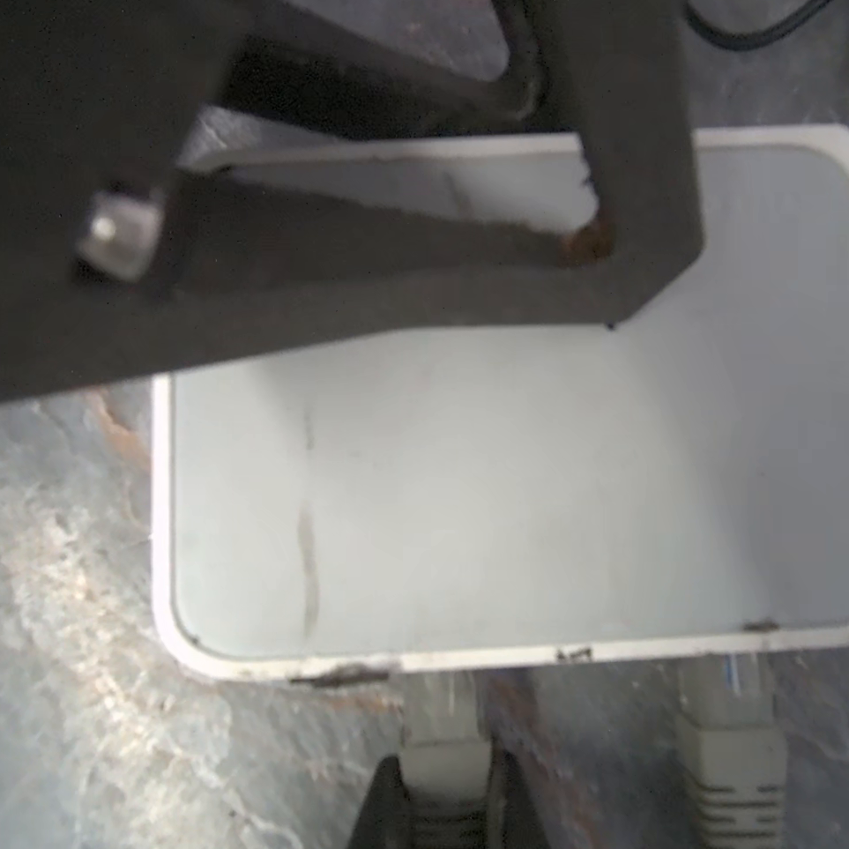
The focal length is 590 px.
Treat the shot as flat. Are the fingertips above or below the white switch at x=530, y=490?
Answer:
below
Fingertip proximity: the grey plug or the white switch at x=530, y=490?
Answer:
the grey plug
